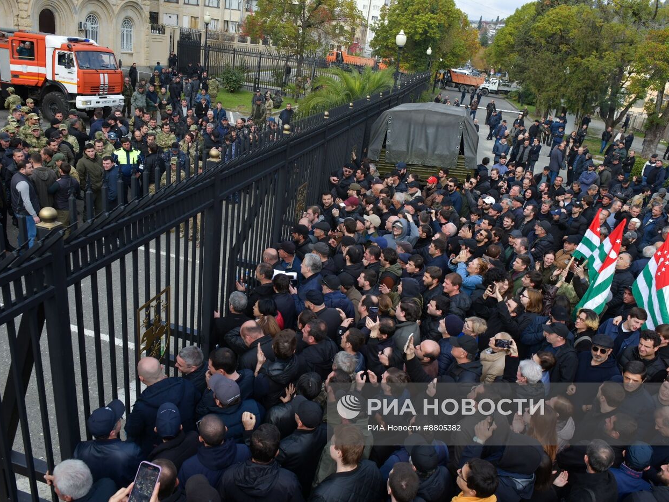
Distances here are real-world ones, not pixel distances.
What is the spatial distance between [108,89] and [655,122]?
2429 cm

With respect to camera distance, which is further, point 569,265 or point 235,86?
point 235,86

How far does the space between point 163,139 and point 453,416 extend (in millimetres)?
9438

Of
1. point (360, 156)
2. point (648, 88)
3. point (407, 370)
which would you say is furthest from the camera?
point (648, 88)

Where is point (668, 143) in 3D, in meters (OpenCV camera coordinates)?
(17.08, -5.47, 28.22)

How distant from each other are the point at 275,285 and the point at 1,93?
17993mm

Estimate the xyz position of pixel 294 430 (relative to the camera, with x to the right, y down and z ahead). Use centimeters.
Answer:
(-28, 128, 389)

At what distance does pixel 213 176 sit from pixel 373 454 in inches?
101

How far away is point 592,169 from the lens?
13.9 m

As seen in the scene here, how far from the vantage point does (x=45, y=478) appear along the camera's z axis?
3126 mm

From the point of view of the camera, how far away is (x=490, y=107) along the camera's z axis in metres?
27.0

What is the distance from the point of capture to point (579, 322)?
18.4ft

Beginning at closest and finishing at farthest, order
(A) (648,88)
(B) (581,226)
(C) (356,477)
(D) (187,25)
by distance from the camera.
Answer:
(C) (356,477)
(B) (581,226)
(A) (648,88)
(D) (187,25)

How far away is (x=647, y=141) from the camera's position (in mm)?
26886

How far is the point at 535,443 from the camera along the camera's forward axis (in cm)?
373

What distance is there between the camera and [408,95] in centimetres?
1933

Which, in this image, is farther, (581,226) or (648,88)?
(648,88)

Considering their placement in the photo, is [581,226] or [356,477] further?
[581,226]

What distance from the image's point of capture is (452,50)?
1787 inches

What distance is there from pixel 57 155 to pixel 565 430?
28.5 ft

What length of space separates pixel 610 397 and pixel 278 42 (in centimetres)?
3041

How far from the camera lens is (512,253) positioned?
811 centimetres

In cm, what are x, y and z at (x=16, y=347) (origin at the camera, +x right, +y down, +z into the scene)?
(-160, 49, 273)
